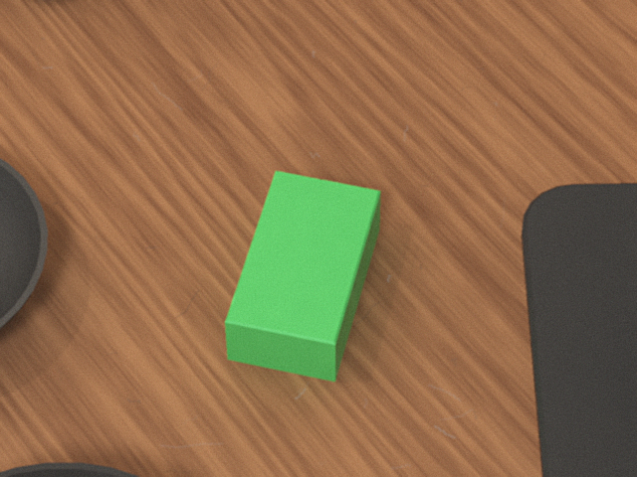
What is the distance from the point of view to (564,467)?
90.9 cm

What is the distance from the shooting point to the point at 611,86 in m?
1.047

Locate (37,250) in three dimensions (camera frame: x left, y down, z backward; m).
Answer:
(0.123, 0.005, -0.951)

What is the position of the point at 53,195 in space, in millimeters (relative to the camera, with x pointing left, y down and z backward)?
(123, -20, -1009)

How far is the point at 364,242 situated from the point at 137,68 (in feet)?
0.560

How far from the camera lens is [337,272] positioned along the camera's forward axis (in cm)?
94.4

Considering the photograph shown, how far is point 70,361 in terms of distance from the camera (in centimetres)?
95.4

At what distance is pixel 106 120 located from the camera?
103.6cm

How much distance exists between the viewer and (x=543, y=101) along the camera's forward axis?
1.042 meters

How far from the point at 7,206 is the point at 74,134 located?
0.068 m

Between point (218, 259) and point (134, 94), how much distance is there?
0.352 feet

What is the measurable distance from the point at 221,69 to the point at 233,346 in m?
0.171

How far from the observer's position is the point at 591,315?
0.955 m

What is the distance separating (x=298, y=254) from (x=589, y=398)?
0.461ft

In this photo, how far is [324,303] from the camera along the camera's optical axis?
36.77 inches

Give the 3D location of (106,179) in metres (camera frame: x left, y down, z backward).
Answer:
(0.099, -0.028, -1.014)

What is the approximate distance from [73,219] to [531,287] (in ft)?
0.698

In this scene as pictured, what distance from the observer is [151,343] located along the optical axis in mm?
959
